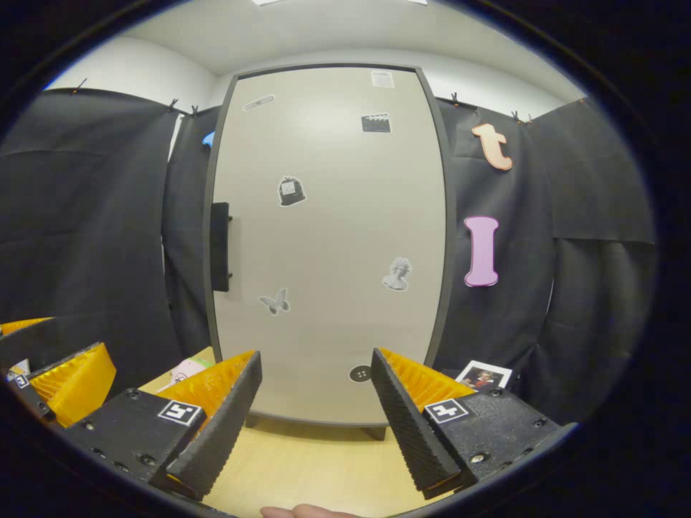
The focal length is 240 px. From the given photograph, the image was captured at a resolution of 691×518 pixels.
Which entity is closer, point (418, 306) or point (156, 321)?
point (418, 306)

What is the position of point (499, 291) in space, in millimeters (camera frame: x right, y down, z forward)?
(630, 137, 780)

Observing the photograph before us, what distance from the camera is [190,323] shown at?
882mm

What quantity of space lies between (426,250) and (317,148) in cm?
21.8

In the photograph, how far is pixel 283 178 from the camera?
0.989 ft

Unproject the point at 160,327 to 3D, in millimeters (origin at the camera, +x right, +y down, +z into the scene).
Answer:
(-832, 360, 768)

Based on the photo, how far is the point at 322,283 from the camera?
1.018ft

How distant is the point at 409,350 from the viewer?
1.015 ft

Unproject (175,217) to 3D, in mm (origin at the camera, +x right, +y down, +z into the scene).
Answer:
(-771, -227, 841)

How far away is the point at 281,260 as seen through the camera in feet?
1.02

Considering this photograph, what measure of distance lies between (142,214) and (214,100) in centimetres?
79.0

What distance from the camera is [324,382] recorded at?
1.064ft

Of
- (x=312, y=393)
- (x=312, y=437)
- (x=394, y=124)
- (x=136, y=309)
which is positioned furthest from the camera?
(x=136, y=309)

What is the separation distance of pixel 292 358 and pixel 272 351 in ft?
0.11

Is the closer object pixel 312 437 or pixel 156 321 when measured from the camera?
pixel 312 437

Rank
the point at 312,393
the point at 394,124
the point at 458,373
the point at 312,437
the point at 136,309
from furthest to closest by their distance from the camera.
the point at 136,309 → the point at 458,373 → the point at 312,437 → the point at 312,393 → the point at 394,124

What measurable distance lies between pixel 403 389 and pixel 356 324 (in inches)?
8.62

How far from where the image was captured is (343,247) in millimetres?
304

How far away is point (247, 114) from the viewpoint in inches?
11.64

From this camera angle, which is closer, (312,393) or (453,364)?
(312,393)

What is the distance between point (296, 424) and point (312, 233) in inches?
20.64

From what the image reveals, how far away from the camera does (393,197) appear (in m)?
0.29

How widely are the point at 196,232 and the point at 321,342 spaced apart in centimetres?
85.2
